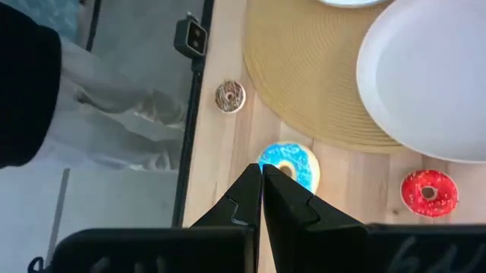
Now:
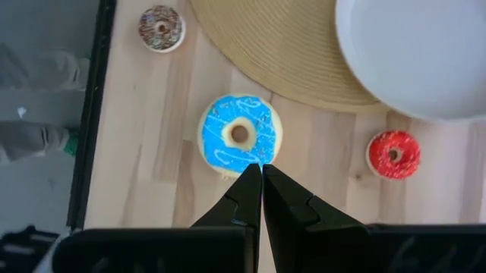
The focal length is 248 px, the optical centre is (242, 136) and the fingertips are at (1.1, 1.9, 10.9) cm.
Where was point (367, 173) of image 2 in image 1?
[403, 209]
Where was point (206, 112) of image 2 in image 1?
[259, 157]
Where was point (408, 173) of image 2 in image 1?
[444, 210]
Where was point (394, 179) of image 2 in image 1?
[429, 215]
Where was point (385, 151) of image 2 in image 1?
[417, 188]
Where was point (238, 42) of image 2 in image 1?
[284, 101]
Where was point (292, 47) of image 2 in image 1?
[327, 101]
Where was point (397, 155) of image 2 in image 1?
[434, 194]
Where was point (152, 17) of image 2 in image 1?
[223, 90]
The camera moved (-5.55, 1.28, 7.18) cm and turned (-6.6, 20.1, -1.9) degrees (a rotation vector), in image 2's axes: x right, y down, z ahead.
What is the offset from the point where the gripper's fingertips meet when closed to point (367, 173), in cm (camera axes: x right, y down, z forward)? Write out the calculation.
In image 1: (403, 209)
Lens distortion: small
With the camera's turn undone = (403, 209) rotated by (6.6, -20.1, 1.9) degrees = (295, 174)
Disparity in x = 295 - 367 = -72 px
Pixels from centre = 295 - 242 = 53 px
Depth = (focal length * move right - pixels from centre * move ahead) / disparity = (248 * (-5.55) - 53 * 7.18) / (-72) = (-1376.4 - 380.54) / (-72) = -1756.94 / (-72) = 24.4 cm
Right of the camera = (x - centre x) * depth / focal length = (367 - 242) * 24.4 / 248 = 12.3 cm
Down from the camera = (y - centre y) * depth / focal length = (173 - 136) * 24.4 / 248 = 3.6 cm
Offset = (right, down, depth) - fingertips = (12.3, 3.6, 24.4) - (1.1, 1.9, 10.9) = (11.2, 1.7, 13.5) cm
Between the fingers? no
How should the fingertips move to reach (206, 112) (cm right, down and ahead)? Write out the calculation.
In image 1: (259, 157)
Lens distortion: small
With the camera's turn undone = (259, 157) rotated by (6.6, -20.1, 1.9) degrees = (170, 127)
Disparity in x = 170 - 206 = -36 px
Pixels from centre = 170 - 242 = -72 px
Depth = (focal length * move right - pixels from centre * move ahead) / disparity = (248 * (-5.55) - (-72) * 7.18) / (-36) = (-1376.4 - (-516.96)) / (-36) = -859.44 / (-36) = 23.9 cm
Right of the camera = (x - centre x) * depth / focal length = (206 - 242) * 23.9 / 248 = -3.5 cm
Down from the camera = (y - centre y) * depth / focal length = (112 - 136) * 23.9 / 248 = -2.3 cm
Offset = (right, down, depth) - fingertips = (-3.5, -2.3, 23.9) - (1.1, 1.9, 10.9) = (-4.6, -4.2, 13.0) cm
Between the fingers? no
